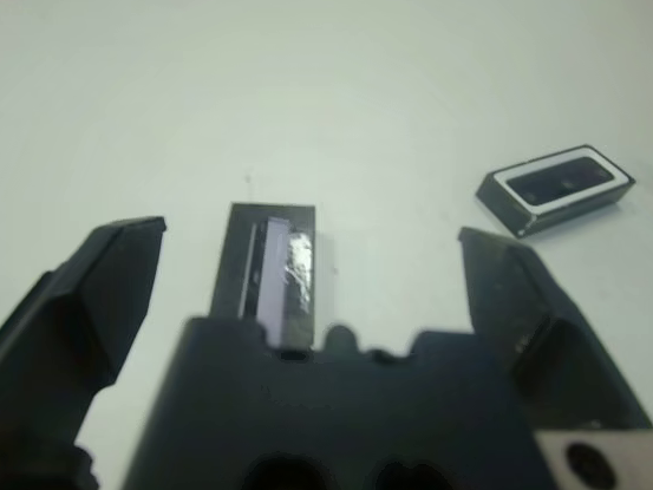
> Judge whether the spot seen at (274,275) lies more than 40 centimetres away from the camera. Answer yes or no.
No.
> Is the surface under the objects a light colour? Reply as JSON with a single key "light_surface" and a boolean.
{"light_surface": true}
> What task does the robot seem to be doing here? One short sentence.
It seems to be lining up to pick up a dark rectangular object from the table.
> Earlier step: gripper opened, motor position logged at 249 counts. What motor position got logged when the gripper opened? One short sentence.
The motor position was logged at 249 counts.
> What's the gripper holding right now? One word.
Nothing
